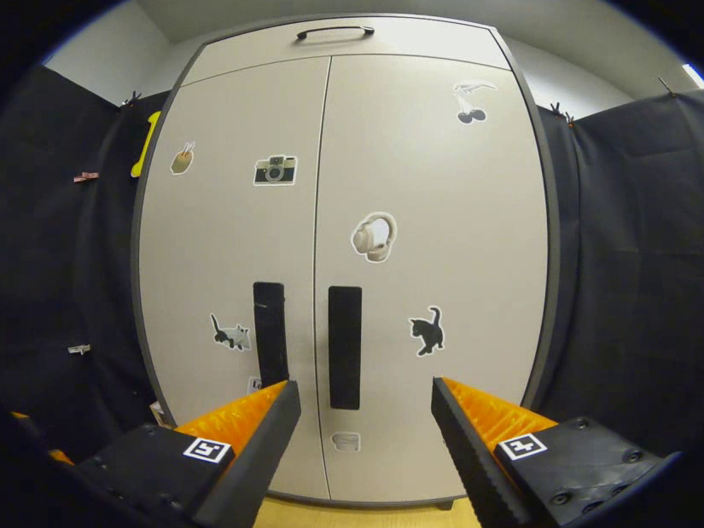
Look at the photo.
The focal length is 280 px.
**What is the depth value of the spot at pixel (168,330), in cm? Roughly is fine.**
Its depth is about 30 cm.

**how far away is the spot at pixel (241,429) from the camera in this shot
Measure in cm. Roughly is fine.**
It's 9 cm away.

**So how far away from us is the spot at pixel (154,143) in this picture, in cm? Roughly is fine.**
Somewhere near 28 cm.

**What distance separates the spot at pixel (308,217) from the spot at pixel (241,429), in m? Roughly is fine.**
The distance is about 0.22 m.

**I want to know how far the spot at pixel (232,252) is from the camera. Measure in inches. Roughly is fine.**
Somewhere near 11 in.

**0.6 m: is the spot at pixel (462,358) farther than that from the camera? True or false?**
false

